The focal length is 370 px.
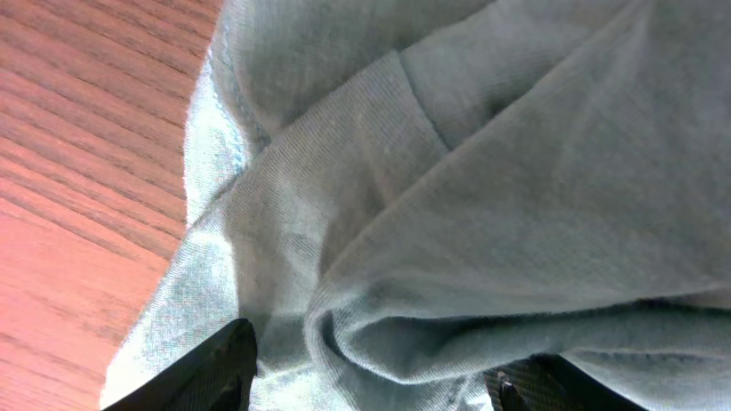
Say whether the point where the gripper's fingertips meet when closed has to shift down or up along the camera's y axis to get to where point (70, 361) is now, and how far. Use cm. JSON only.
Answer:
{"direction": "down", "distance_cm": 2.6}

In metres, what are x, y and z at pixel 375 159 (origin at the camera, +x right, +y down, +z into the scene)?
(0.001, -0.009, 0.074)

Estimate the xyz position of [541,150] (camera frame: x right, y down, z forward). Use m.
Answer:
(0.032, -0.010, 0.069)

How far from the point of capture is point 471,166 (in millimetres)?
71

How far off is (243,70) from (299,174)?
0.075ft

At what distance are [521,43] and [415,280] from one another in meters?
0.05

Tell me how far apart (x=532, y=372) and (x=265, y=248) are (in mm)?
61

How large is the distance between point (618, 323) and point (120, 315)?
0.467 feet

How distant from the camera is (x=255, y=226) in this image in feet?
0.28

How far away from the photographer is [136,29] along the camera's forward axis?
7.3 cm

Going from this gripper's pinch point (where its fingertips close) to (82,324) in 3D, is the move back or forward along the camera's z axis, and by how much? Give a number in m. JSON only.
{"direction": "forward", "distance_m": 0.032}

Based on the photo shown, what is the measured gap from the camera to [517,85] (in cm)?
6.6

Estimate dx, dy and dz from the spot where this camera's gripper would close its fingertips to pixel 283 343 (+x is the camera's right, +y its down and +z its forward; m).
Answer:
(-0.021, 0.002, 0.000)

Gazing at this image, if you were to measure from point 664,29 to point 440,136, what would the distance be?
39 mm

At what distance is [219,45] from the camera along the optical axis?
7.1 cm

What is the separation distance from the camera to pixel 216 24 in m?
0.07

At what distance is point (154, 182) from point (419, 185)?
0.07 meters

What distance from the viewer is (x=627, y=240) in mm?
72

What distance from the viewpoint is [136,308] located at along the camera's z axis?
0.386 ft

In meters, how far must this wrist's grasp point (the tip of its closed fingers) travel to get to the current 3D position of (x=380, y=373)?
0.01

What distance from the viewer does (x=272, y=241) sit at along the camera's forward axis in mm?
85

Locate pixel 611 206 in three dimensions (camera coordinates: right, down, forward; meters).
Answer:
(0.047, 0.000, 0.070)
